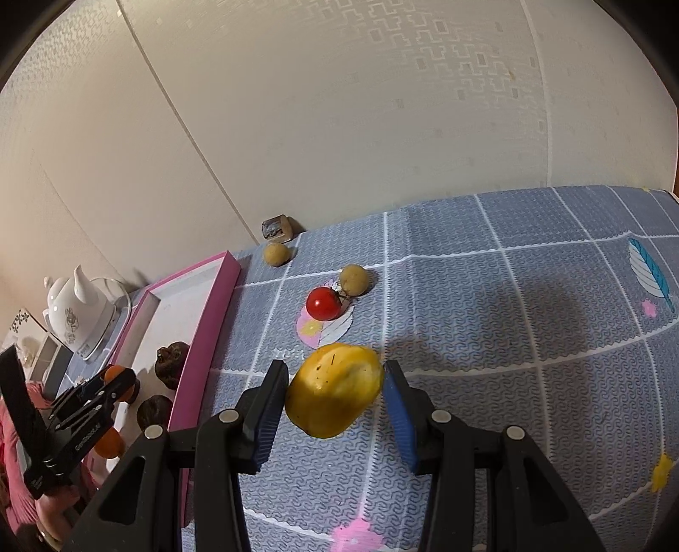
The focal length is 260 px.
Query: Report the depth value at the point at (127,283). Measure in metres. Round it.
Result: 0.47 m
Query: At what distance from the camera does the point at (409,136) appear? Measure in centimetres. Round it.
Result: 22 cm
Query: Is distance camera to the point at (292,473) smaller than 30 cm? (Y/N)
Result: Y
